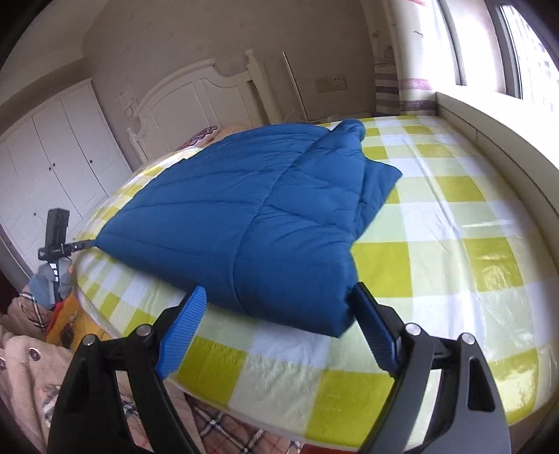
Where along the depth axis is the spot at [307, 337], counting from the camera?
A: 8.1 cm
B: 14.1 cm
B
the spot at [349, 104] further than 200 cm from cam
A: Yes
B: No
B
I want to know how far the spot at [338, 376] is from the spot at [441, 259].
A: 3.7 cm
B: 5.5 cm
C: 8.2 cm
D: 12.2 cm
D
Compare the spot at [441, 259] with the spot at [209, 81]: which one is closer to the camera?
A: the spot at [209, 81]
B: the spot at [441, 259]
B
